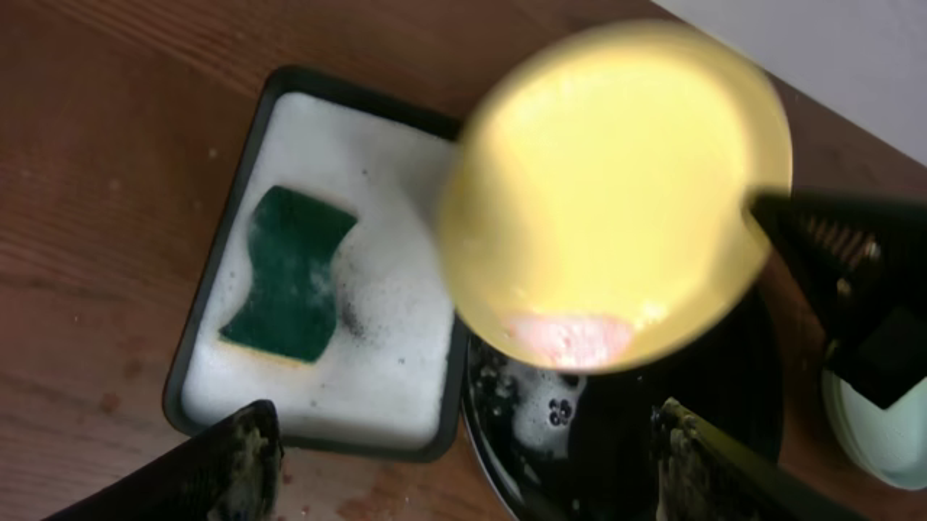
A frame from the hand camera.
does the gripper need to shift right to line up with the tray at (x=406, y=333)
no
How far is the green sponge displaced sideways from the gripper fingers? Reply in plain English.
The left/right displacement of the green sponge relative to the tool tip is 0.118 metres to the left.
Is the plate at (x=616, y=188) right of the gripper or left of it? Reply in plain English.
Relative to the end effector, the plate falls on the right.
Could you estimate how far the green sponge is from the camera? Reply in plain English.
From where the picture was taken, the green sponge is about 0.326 metres away.
